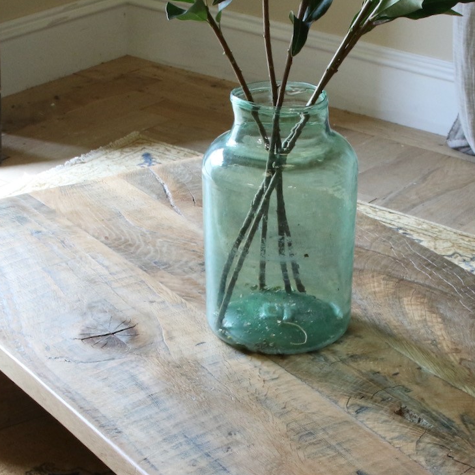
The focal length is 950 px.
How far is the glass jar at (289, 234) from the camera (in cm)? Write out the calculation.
Opposite edges: (291, 82), (289, 353)
Physical size ≈ 30.0 cm
Size in pixels = √((291 − 289)² + (353 − 82)²) = 271 px
Depth = focal length × physical size / size in pixels = 950 × 30.0 / 271 = 105.2 cm
